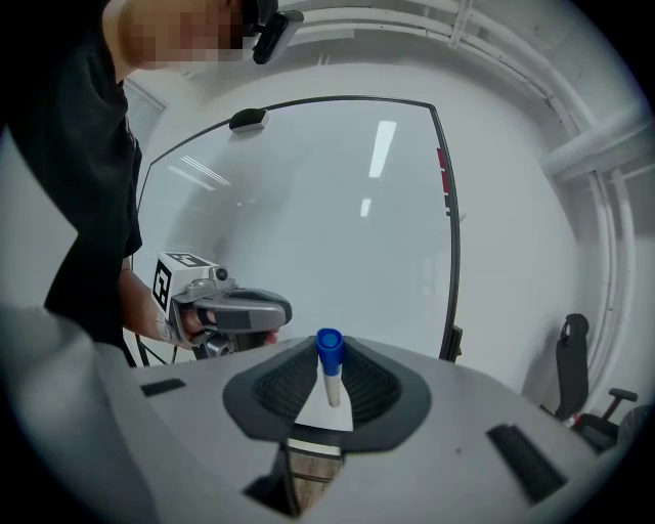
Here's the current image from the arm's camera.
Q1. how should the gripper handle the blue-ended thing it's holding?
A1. keep a firm but gentle grip around its body so it doesn't slip or twist.

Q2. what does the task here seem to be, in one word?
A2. writing

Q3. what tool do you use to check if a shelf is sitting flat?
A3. a spirit level

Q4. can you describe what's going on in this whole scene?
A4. a gripper is holding a pen-like item with a blue end in front of a big whiteboard in a white room. a person in a dark shirt stands on the left holding another handheld device with black and white markers on it. there's a dark office chair over on the right.

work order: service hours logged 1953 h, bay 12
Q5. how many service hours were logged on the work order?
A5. 1953 h

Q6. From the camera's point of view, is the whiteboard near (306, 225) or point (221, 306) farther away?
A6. the whiteboard near (306, 225)

